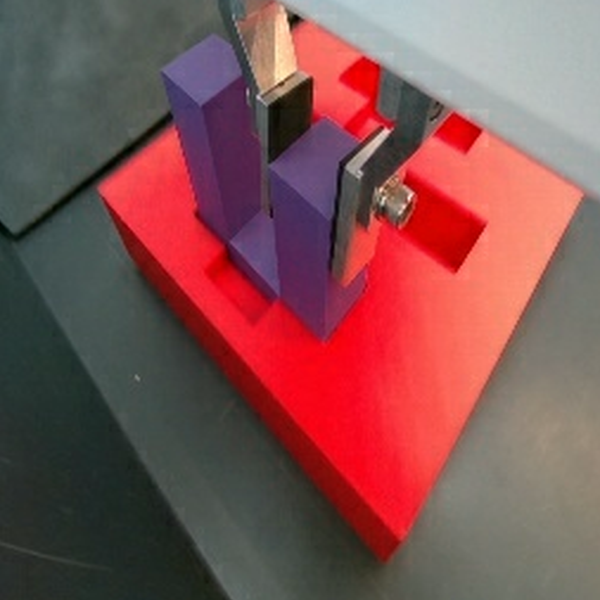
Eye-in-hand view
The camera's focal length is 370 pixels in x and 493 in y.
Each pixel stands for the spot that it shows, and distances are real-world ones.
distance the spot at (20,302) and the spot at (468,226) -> About 27.8 cm apart.
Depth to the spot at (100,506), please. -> About 15.3 cm from the camera.
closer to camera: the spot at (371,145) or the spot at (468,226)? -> The spot at (371,145) is closer to the camera.
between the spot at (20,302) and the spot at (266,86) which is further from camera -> Farther: the spot at (20,302)
